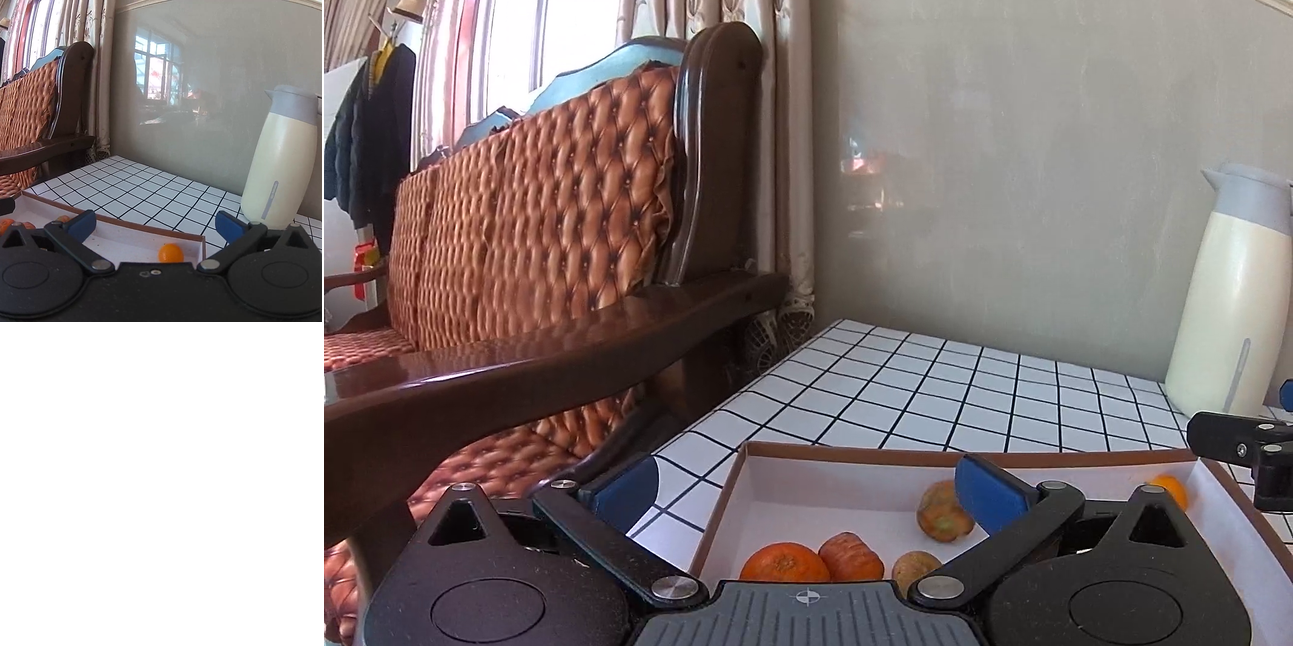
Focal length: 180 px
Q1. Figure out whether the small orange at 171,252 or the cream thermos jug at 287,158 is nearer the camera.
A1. small orange

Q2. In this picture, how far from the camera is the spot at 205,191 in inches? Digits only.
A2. 17.6

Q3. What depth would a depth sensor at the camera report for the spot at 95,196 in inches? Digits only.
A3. 15.1

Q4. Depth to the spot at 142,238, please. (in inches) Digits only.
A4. 9.8

